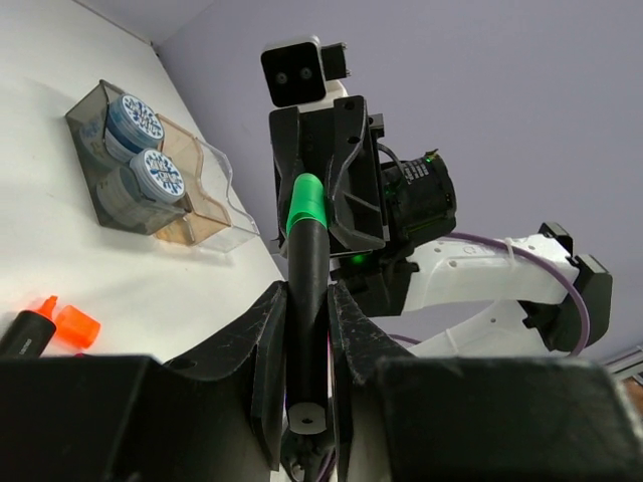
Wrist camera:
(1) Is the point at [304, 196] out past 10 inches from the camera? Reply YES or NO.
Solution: NO
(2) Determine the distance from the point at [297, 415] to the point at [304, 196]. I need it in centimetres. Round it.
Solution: 10 centimetres
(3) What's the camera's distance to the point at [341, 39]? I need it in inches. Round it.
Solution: 30 inches
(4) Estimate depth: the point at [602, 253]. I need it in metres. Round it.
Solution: 0.70 metres
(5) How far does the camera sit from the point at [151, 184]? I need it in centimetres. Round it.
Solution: 41 centimetres
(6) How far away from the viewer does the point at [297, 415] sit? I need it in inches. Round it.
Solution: 4 inches
